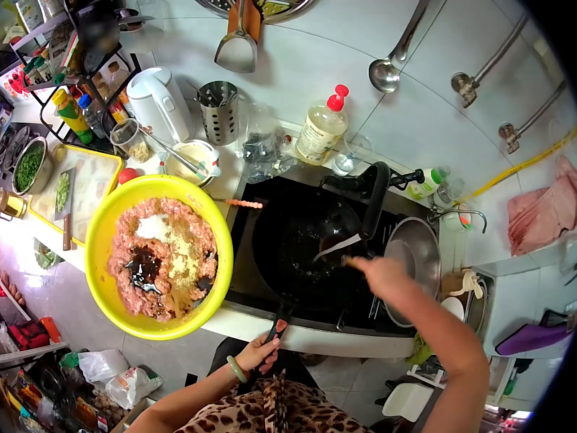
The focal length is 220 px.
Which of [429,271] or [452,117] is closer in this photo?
[452,117]

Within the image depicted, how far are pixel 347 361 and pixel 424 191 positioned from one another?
1153 mm

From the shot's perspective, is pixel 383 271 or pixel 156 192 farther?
pixel 156 192

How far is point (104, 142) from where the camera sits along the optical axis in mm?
515

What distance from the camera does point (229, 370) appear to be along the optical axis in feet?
1.216

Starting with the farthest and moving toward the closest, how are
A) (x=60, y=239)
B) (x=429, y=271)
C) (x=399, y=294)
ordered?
(x=429, y=271)
(x=60, y=239)
(x=399, y=294)

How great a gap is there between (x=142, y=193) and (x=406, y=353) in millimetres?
891

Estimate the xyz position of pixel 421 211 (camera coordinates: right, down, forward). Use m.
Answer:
(0.483, -0.019, 0.697)

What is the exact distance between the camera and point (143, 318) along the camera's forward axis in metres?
0.359

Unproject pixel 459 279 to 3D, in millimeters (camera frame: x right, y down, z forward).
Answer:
(600, 211, 572)

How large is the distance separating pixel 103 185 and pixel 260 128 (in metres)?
0.506

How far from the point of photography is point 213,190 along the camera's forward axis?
608 mm

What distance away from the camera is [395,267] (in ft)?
1.258

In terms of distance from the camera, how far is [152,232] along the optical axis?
430mm

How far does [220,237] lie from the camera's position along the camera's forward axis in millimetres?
416

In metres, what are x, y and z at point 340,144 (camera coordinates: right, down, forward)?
(0.156, -0.206, 0.611)

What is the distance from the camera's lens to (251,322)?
0.499 m

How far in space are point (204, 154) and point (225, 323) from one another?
43.3cm

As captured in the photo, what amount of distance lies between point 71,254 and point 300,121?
799 mm

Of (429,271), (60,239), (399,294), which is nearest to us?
(399,294)

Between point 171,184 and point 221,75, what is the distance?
0.311m

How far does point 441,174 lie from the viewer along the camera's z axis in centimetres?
54.5

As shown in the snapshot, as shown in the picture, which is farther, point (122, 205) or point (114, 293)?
point (122, 205)
